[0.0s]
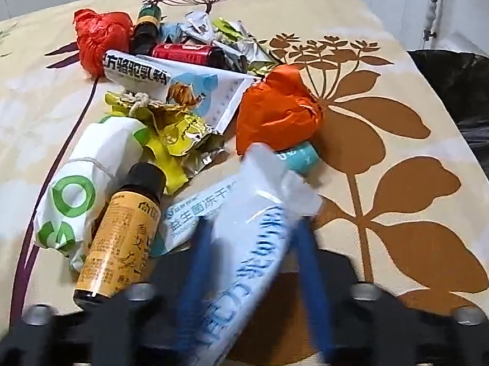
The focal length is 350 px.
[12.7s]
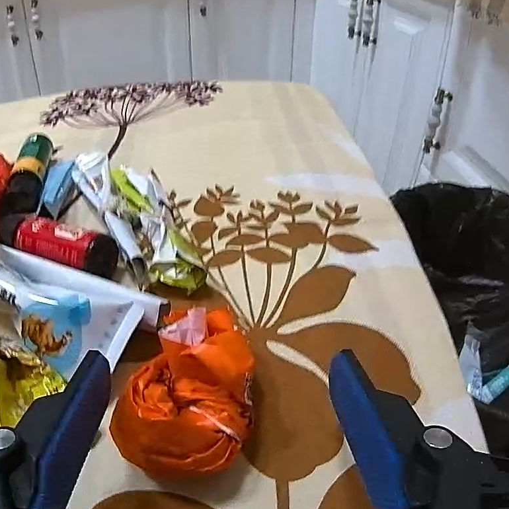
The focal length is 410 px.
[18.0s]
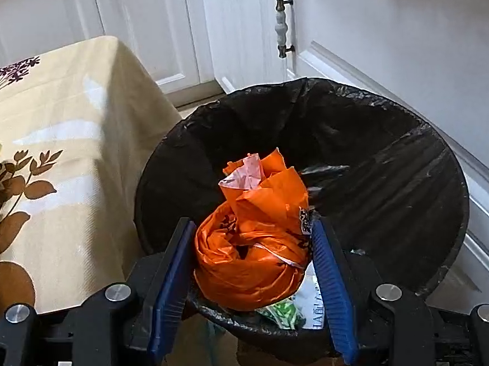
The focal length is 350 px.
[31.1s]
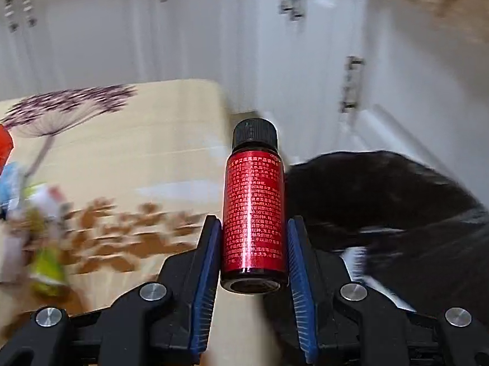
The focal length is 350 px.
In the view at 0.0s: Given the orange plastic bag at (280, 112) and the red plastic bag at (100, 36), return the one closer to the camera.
The orange plastic bag is nearer.
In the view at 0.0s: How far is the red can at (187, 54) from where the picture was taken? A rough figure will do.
The red can at (187, 54) sits about 229 mm away.
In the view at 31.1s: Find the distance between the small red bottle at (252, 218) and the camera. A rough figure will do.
The depth is 114 mm.
